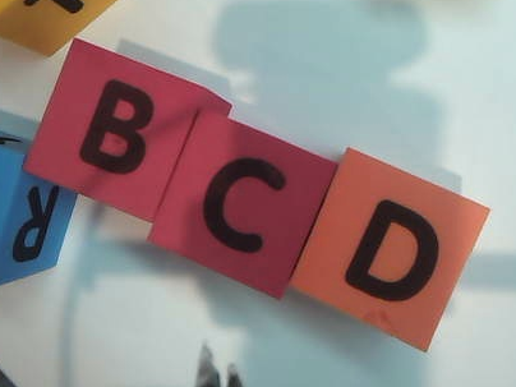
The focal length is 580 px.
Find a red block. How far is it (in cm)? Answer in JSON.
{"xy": [247, 190], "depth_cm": 19.6}
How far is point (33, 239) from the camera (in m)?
0.227
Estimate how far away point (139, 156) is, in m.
0.200
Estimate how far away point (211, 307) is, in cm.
24.7
